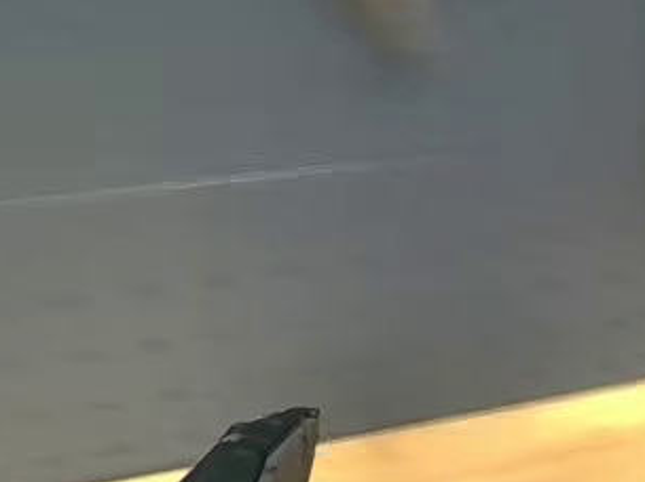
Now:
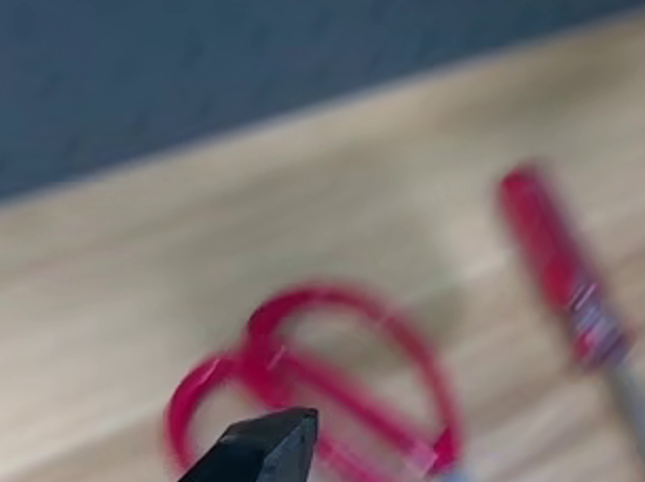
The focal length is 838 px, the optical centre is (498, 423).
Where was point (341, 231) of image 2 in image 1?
out of view
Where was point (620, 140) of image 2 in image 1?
out of view
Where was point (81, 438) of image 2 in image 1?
out of view
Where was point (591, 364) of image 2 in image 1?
out of view
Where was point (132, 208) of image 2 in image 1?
[472, 453]
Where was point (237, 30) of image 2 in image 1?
[592, 320]
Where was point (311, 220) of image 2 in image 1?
out of view
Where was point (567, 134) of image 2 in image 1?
out of view
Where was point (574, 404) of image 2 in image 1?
out of view
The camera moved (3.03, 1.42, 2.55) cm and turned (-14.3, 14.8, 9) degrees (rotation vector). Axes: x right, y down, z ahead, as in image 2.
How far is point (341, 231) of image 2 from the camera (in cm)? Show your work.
Match in image 1: out of view, so can't triangulate
Depth ≈ 31.3 cm
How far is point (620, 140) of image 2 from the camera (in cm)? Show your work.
Match in image 1: out of view, so can't triangulate
Depth ≈ 34.2 cm
